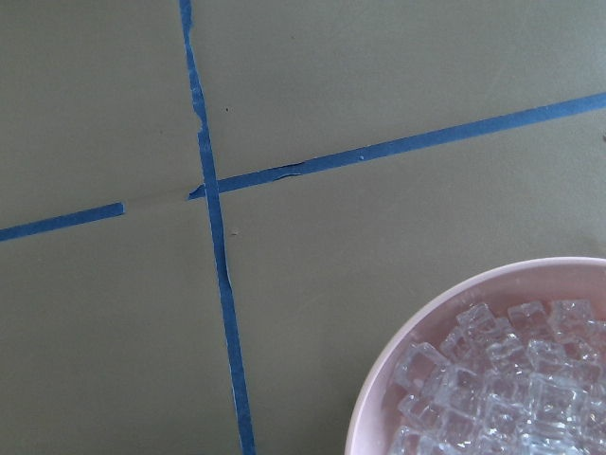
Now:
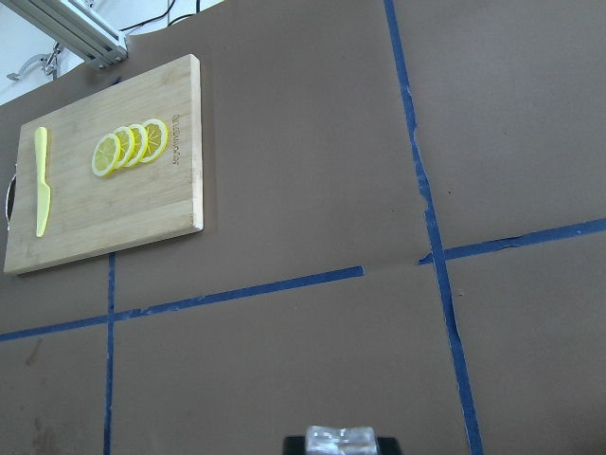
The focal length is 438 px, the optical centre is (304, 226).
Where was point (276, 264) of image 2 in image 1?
[16, 203]
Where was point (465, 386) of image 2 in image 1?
[234, 340]
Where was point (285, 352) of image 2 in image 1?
[25, 315]
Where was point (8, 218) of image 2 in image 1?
out of view
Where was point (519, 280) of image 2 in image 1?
[297, 214]
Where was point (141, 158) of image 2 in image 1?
out of view
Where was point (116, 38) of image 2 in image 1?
out of view
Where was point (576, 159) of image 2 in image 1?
[364, 72]
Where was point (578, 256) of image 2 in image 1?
[359, 185]
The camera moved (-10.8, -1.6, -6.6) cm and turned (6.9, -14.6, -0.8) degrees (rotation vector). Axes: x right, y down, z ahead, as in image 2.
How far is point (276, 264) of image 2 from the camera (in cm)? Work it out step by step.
Same point in image 1: (16, 203)
Lens distortion: small
Without the rotation = (16, 203) rotated by (-6.9, 14.6, 0.8) degrees = (155, 253)
Disparity in x = 155 − 276 = -121 px
Pixels from centre = 155 − 304 = -149 px
Depth = (focal length × move right − pixels from centre × move ahead) / disparity = (438 × (-10.8) − (-149) × (-6.6)) / (-121) = (-4730.4 − 983.4) / (-121) = -5713.8 / (-121) = 47.2 cm
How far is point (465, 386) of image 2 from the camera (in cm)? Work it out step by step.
Same point in image 1: (234, 340)
Lens distortion: small
Without the rotation = (234, 340) rotated by (-6.9, 14.6, 0.8) degrees = (344, 397)
Disparity in x = 344 − 465 = -121 px
Pixels from centre = 344 − 304 = 40 px
Depth = (focal length × move right − pixels from centre × move ahead) / disparity = (438 × (-10.8) − 40 × (-6.6)) / (-121) = (-4730.4 − (-264)) / (-121) = -4466.4 / (-121) = 36.9 cm
